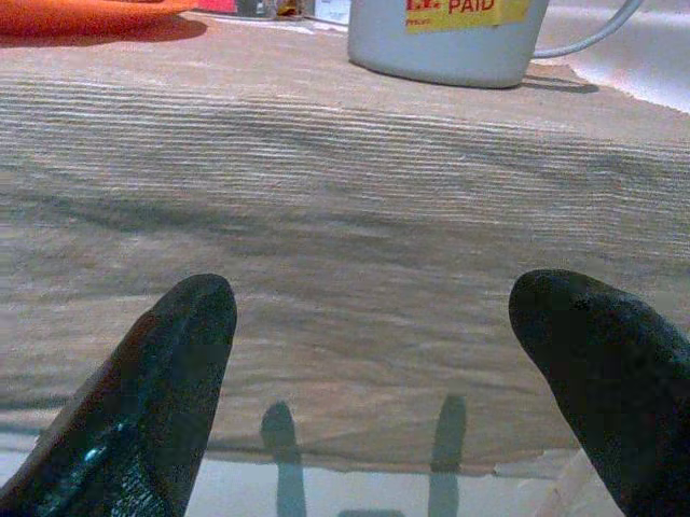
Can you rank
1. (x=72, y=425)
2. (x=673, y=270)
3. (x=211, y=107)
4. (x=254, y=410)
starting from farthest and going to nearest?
1. (x=254, y=410)
2. (x=673, y=270)
3. (x=211, y=107)
4. (x=72, y=425)

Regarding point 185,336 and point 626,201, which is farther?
point 626,201

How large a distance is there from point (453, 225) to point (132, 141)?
3.81 inches

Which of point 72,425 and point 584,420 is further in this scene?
point 584,420

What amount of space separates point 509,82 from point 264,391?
6.20 inches

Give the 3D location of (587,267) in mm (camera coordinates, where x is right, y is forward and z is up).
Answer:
(81, 143, -5)

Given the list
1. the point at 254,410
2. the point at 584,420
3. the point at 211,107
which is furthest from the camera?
the point at 254,410

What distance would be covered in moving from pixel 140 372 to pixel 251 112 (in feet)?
0.258

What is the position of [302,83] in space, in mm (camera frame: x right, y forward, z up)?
(-13, 130, 51)

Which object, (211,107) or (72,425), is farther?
(211,107)

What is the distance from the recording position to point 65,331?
15.3 centimetres

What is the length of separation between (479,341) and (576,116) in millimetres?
84

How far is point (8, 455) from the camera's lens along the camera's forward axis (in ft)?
0.729

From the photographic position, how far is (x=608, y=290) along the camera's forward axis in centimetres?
7.8

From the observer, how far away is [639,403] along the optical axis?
0.212 feet

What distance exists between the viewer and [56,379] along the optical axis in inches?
6.50

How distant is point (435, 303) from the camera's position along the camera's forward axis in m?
0.151

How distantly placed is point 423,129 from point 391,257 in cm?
4.2

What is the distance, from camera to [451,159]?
12.4 cm

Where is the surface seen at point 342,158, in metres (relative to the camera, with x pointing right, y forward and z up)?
(-0.001, 0.123, 0.027)

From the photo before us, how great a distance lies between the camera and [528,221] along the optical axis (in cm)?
13.4

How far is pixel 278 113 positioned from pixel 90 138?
5.3cm

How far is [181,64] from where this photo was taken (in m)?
0.141
